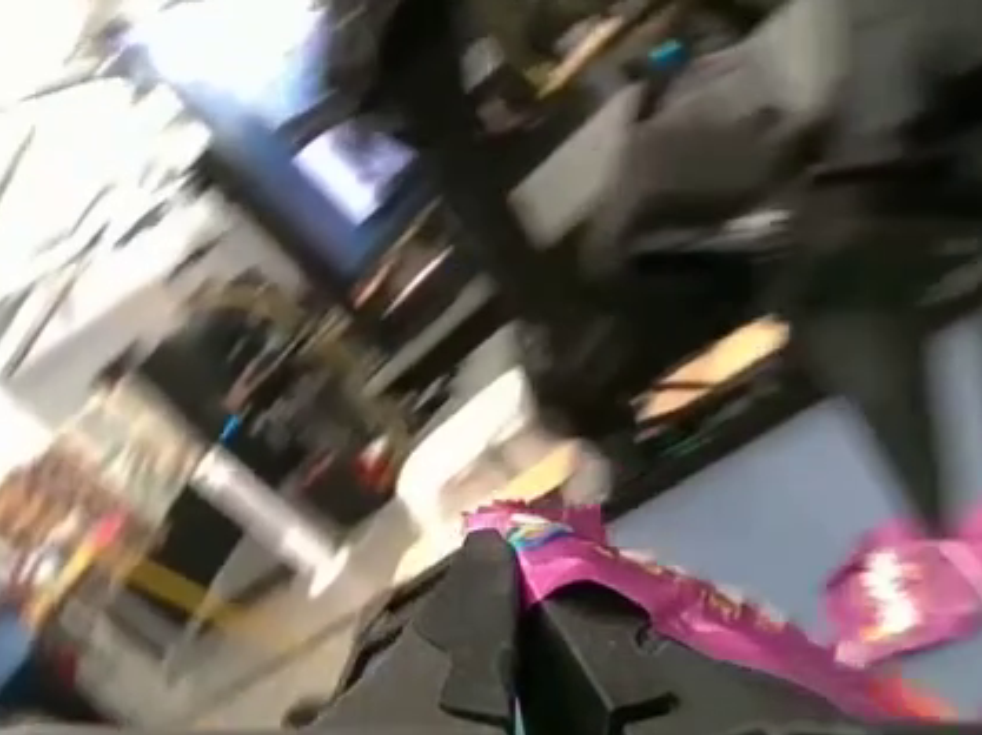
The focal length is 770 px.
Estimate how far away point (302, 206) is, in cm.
100.6
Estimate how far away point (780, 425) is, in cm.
56.1
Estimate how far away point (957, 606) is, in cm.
34.6
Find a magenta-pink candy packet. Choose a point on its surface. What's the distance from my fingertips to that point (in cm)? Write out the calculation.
Where the fingertips would meet: at (526, 565), depth: about 11.0 cm
Magenta-pink candy packet: at (903, 604), depth: about 36.8 cm
Forward = object depth - fingertip depth = 36.8 - 11.0 = 25.8 cm
Right of the fingertips: about 20.7 cm
Down from the fingertips: about 6.5 cm
Total distance = sqrt(forward^2 + right^2 + down^2) = sqrt(25.8^2 + 20.7^2 + 6.5^2) = 33.7 cm
